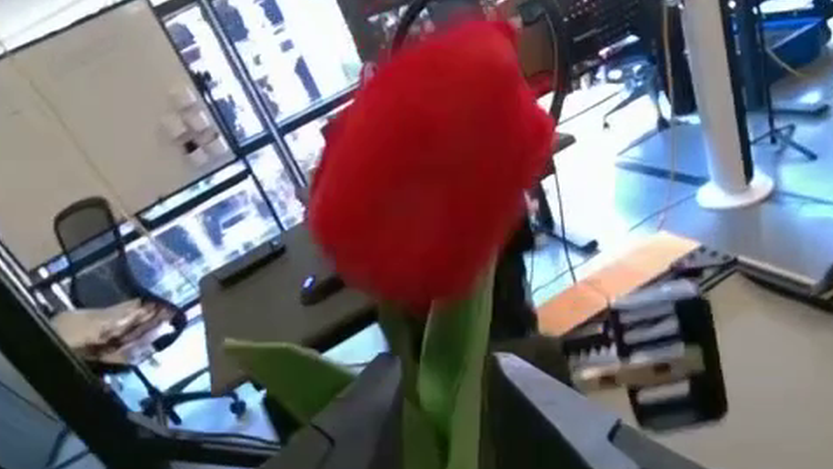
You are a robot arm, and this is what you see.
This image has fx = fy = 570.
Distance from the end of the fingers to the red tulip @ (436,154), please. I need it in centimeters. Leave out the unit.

4.4

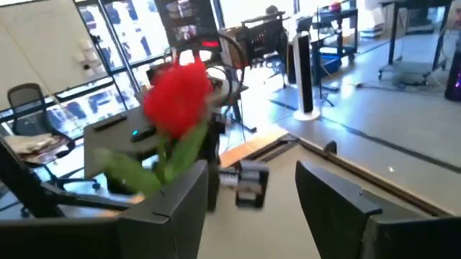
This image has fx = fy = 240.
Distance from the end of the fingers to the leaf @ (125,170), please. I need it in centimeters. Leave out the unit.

19.1

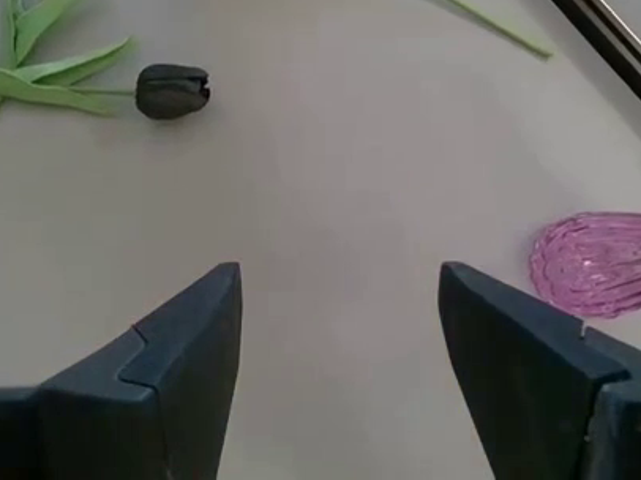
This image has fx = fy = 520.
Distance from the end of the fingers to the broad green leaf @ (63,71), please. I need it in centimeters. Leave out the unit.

29.3

